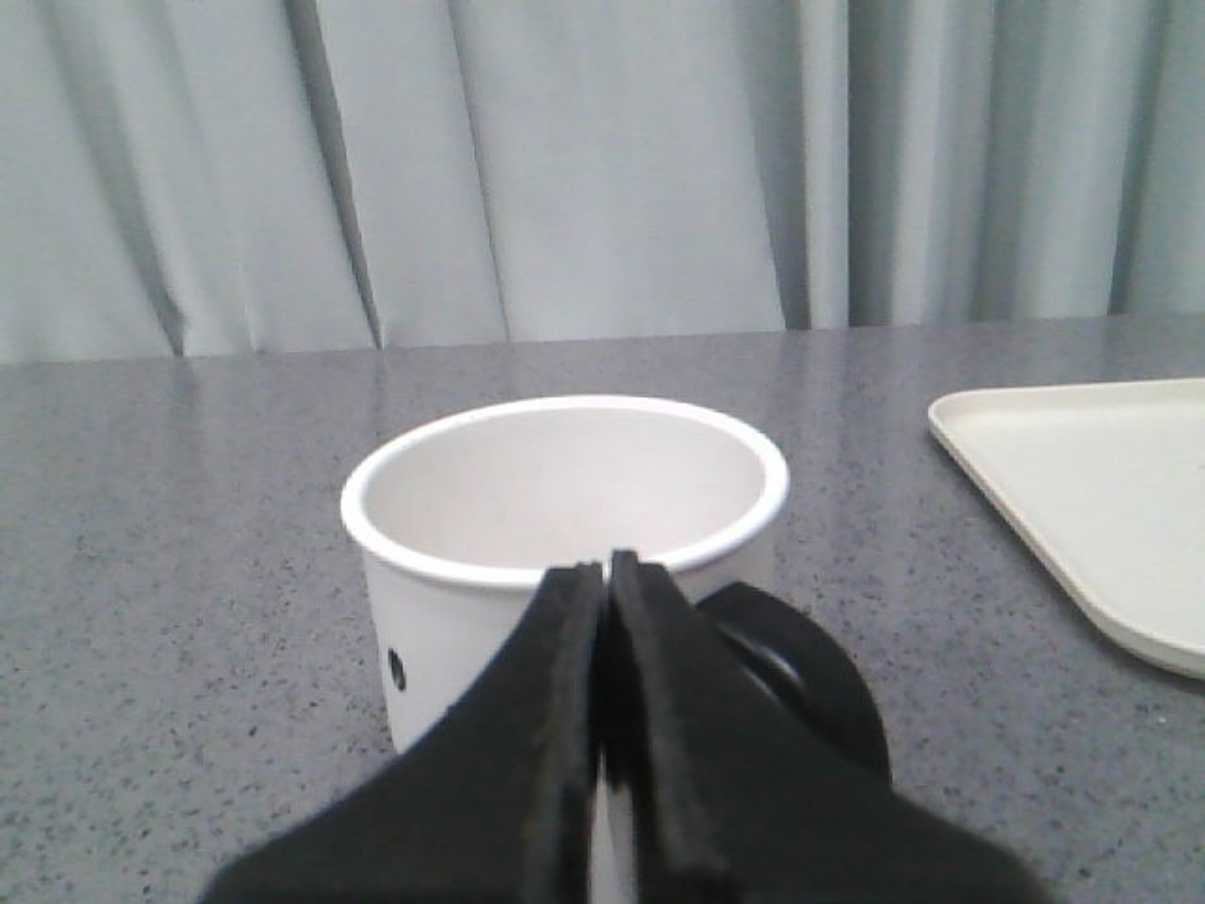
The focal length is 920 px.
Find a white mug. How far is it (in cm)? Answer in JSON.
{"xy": [486, 498], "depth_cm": 23.8}
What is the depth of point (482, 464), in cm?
23.7
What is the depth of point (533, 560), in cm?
24.7
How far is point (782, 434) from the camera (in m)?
0.449
